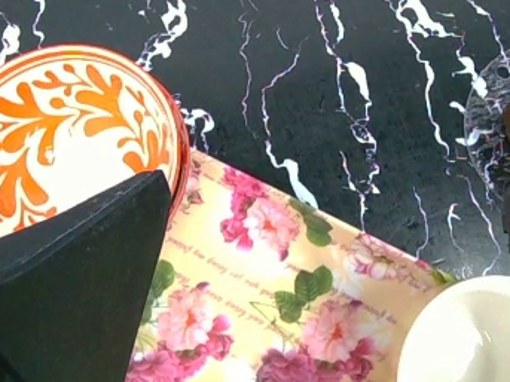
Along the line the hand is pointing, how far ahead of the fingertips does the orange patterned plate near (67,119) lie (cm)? 12.1 cm forward.
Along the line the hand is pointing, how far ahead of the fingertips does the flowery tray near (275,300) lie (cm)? 4.7 cm forward.
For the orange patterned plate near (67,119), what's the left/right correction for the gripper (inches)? Should be 5.9 in left.
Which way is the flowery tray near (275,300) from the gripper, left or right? Easy: left.
